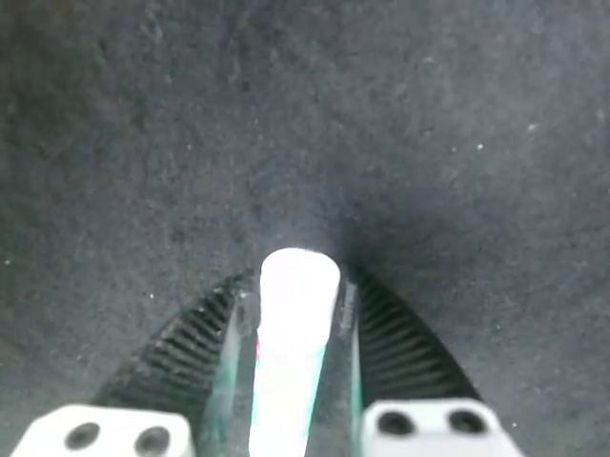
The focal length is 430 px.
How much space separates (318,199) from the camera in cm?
11.9

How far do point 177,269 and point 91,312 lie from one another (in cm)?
4.4

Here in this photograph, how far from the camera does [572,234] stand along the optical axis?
113mm

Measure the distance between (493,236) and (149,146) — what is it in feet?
0.32

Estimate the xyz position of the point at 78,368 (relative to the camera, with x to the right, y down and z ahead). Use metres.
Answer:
(-0.091, 0.060, 0.179)

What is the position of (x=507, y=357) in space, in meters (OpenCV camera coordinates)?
(0.067, 0.043, 0.140)

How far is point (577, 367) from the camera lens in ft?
0.46

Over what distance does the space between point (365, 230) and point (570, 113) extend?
0.06 metres

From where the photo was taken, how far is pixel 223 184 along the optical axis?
0.12 m

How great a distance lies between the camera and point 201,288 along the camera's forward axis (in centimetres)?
14.4

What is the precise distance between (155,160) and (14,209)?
55 millimetres

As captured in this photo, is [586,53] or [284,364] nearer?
[586,53]

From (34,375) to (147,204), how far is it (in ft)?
0.38

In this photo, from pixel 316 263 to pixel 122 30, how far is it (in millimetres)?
78

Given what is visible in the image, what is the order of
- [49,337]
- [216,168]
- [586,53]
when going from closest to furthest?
[586,53] < [216,168] < [49,337]

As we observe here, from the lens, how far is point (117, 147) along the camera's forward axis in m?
0.12

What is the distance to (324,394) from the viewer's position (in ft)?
0.55

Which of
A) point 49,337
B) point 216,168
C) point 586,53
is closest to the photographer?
point 586,53

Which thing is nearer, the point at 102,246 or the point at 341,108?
the point at 341,108

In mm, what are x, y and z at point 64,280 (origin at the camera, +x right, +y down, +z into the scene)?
(-82, 20, 152)

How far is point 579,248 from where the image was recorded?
0.377ft

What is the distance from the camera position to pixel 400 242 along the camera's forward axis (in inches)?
4.83

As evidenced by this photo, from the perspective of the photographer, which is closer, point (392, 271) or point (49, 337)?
point (392, 271)
